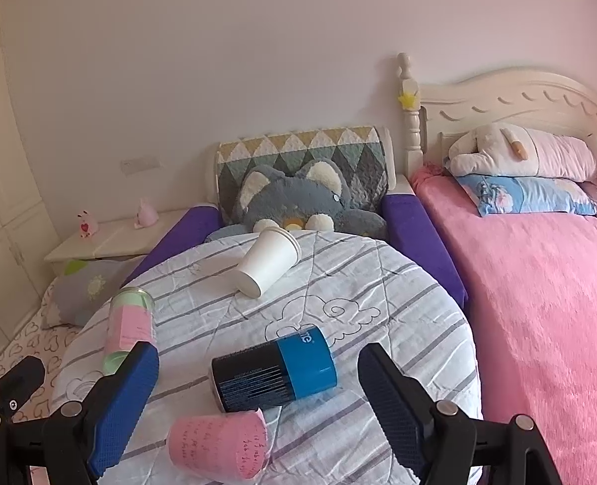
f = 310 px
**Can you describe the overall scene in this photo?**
A bedroom with pale walls has a round surface covered in a striped white cloth, with several cylindrical items lying or standing on it. Behind it sits a large plush toy against a patterned backrest, and to the right is a bed with pink bedding. Dark gripper fingers with blue inner pads reach in from the bottom of the view.

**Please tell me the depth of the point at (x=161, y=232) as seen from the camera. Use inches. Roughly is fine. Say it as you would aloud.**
Forty-eight inches

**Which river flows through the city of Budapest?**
The Danube

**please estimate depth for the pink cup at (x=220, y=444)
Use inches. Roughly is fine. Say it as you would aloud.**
Seven inches

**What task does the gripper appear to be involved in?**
It seems to be getting ready to pick up or sort the cylindrical items in front of it.

